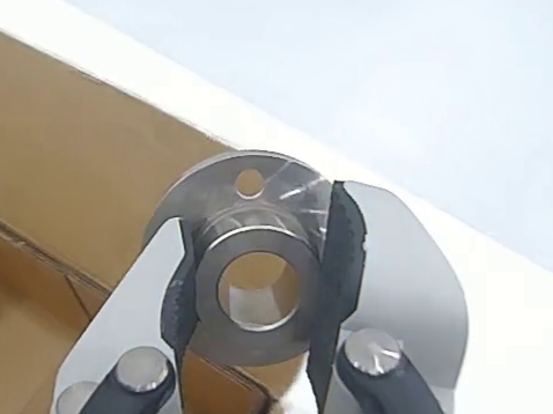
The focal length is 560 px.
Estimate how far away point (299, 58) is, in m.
1.492
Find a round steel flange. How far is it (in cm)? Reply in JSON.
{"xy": [250, 213], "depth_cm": 12.7}
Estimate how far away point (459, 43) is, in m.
1.548
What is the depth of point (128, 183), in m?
0.295
